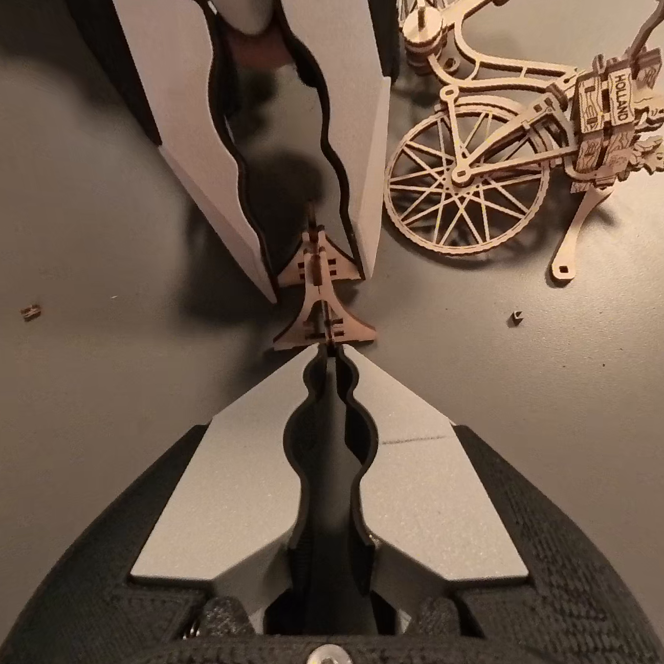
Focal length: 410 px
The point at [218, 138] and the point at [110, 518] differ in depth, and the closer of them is the point at [110, 518].
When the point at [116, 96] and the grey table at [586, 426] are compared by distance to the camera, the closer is the grey table at [586, 426].
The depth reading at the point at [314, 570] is 0.127 m.
